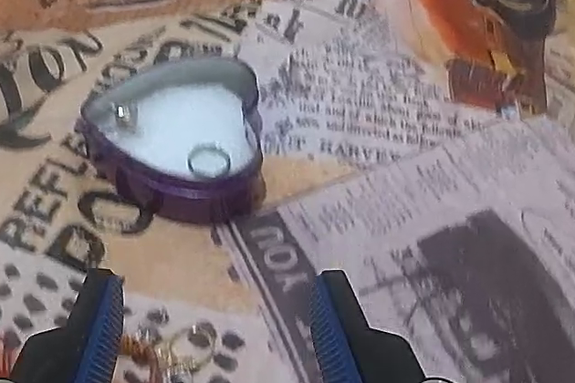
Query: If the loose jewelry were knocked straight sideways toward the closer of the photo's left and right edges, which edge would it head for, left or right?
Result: left
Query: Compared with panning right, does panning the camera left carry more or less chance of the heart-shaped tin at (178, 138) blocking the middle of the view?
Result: more
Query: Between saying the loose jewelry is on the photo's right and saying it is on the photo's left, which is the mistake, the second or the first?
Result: the first
